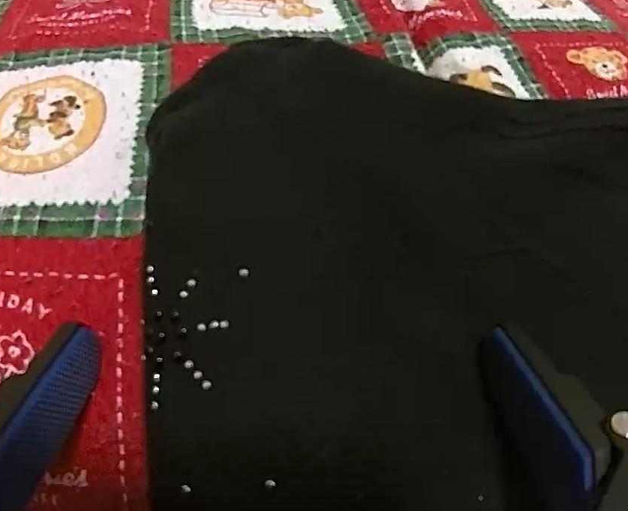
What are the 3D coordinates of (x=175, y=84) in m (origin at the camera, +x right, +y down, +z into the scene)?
(-0.052, -0.063, 0.159)

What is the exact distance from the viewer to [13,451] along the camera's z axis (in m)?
0.066

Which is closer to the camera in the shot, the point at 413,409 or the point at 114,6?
the point at 413,409

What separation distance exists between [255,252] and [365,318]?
0.033 m

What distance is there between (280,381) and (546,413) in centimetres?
5.9

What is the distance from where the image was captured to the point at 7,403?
72 mm

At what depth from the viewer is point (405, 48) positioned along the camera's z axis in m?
0.187

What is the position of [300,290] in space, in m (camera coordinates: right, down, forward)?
(-0.003, 0.009, 0.114)

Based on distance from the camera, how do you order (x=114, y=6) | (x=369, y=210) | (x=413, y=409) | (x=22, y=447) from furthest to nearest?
(x=114, y=6) → (x=369, y=210) → (x=413, y=409) → (x=22, y=447)

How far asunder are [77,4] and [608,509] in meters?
0.259

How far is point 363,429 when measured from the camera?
9.9 centimetres

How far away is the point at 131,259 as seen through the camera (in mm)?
121

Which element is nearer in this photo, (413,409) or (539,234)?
(413,409)

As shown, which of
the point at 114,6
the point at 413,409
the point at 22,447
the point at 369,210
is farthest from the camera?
the point at 114,6

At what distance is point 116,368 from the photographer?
10.6 centimetres

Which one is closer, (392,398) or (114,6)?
(392,398)

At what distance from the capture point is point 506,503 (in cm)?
8.8

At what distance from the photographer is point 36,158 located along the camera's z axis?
0.131 m

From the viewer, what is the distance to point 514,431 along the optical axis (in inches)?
3.67

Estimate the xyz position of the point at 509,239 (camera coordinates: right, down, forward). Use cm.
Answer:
(5.6, -0.3, 12.4)

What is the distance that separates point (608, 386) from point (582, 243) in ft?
0.145

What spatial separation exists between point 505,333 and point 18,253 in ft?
0.436
